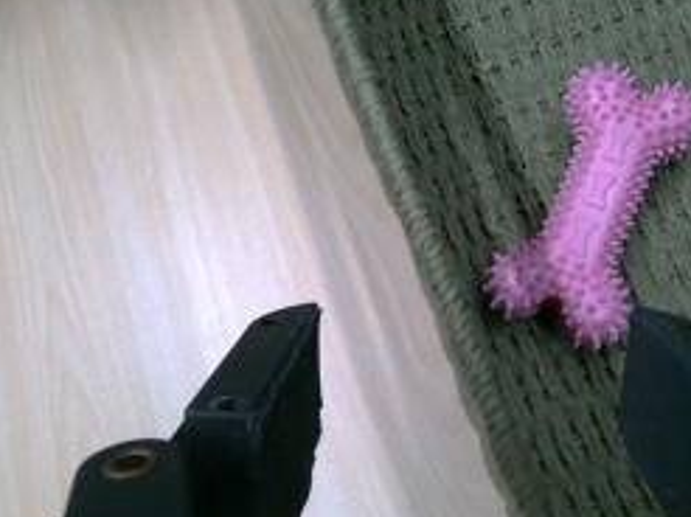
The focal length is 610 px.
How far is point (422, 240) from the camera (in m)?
0.153
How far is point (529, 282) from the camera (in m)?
0.236
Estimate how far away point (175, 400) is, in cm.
28.0
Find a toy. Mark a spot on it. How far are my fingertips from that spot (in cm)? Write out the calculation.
Where the fingertips would meet: at (460, 338), depth ~ 11.2 cm
Toy: at (596, 220), depth ~ 23.9 cm
Forward = object depth - fingertip depth = 23.9 - 11.2 = 12.7 cm
Right of the fingertips ~ 6.4 cm
Down from the fingertips ~ -3.9 cm
Total distance = sqrt(forward**2 + right**2 + down**2) = sqrt(12.7**2 + 6.4**2 + (-3.9)**2) = 14.7 cm
